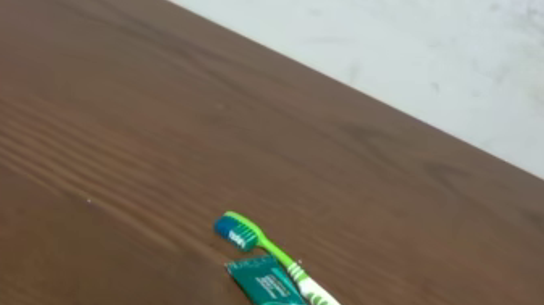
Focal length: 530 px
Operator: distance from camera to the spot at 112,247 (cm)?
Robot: It's about 30.0 centimeters away.
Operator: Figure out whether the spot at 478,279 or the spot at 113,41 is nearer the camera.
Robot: The spot at 478,279 is nearer the lens.
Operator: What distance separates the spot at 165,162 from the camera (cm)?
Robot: Roughly 38.1 centimeters.
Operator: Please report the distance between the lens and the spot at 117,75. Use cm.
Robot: Looks like 45.8 centimeters.
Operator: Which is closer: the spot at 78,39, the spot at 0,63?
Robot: The spot at 0,63, by the look of it.
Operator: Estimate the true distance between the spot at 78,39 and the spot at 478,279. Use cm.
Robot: Approximately 39.3 centimeters.
